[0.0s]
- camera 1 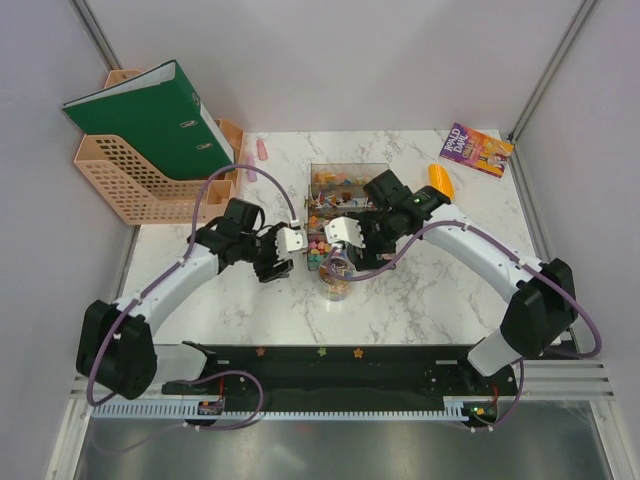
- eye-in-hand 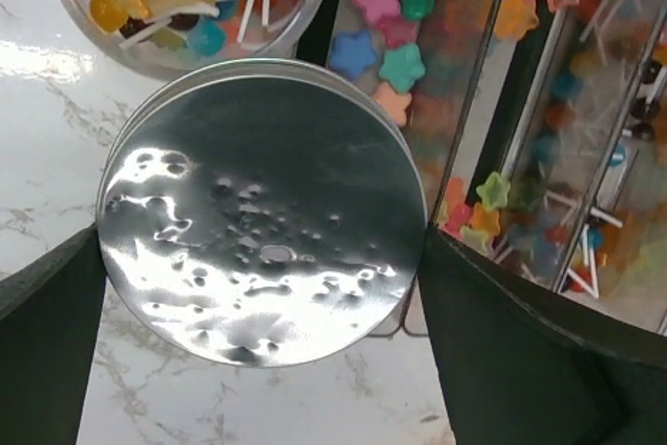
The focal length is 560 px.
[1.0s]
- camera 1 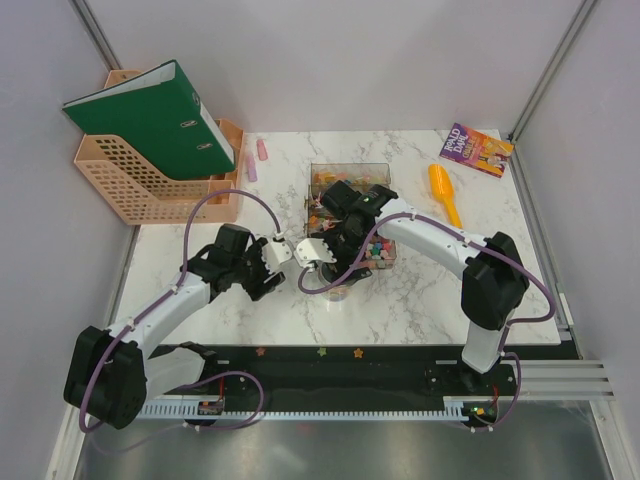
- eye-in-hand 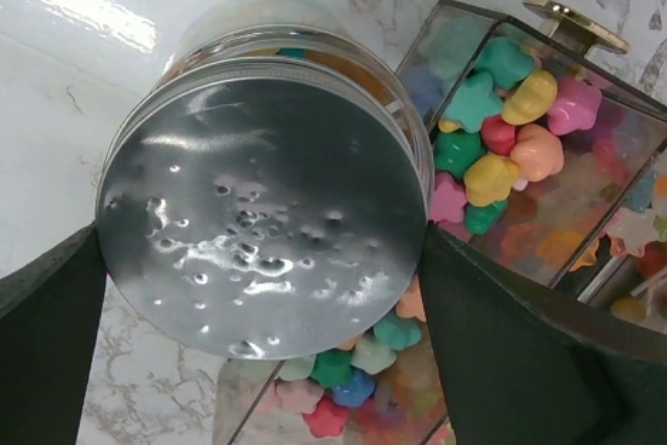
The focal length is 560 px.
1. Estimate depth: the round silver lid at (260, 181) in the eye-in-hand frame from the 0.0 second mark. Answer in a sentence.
The distance between the camera and the round silver lid at (260, 181) in the eye-in-hand frame from the 0.0 second mark comes out to 13.0 cm.
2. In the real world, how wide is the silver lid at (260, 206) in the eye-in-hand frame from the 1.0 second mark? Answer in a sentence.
Side to side, the width of the silver lid at (260, 206) in the eye-in-hand frame from the 1.0 second mark is about 7.7 cm.
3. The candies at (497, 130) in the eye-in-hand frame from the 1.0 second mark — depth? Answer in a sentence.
The photo places the candies at (497, 130) in the eye-in-hand frame from the 1.0 second mark at a depth of 22.7 cm.
